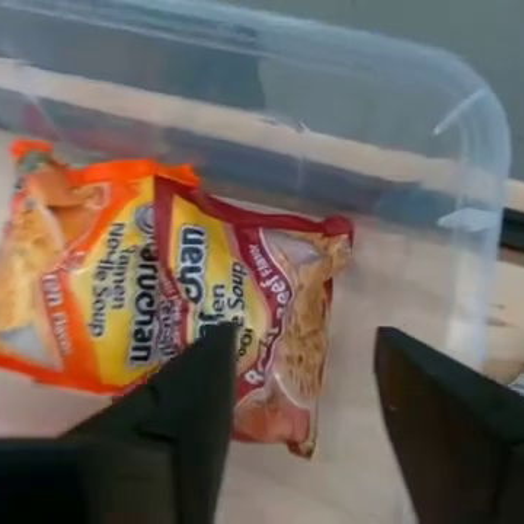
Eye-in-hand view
With the camera turning rightward, would whatever is at the centre of the current view leave the shot later or earlier than the orange packet located at [67, 304]?
Later

Counting sideways only, which of the orange packet located at [67, 304] or the red ramen packet located at [264, 328] sits farther from the left side of the frame?
The red ramen packet

